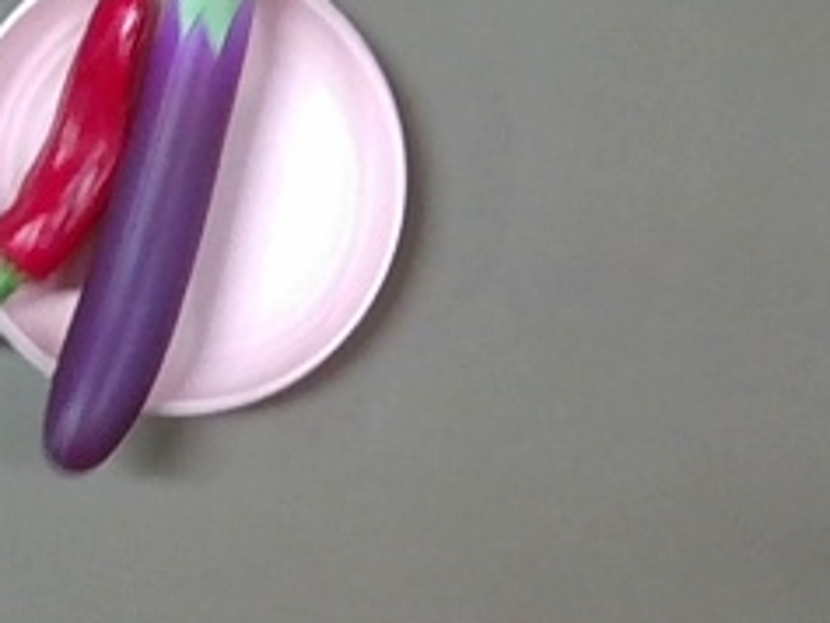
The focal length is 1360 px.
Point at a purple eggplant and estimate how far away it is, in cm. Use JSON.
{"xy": [166, 183], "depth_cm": 55.0}
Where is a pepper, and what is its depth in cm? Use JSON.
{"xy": [57, 204], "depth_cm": 56.4}
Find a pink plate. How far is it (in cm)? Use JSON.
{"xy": [306, 218], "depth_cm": 60.0}
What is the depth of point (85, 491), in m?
0.619
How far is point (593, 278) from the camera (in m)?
0.607
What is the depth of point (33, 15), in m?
0.581
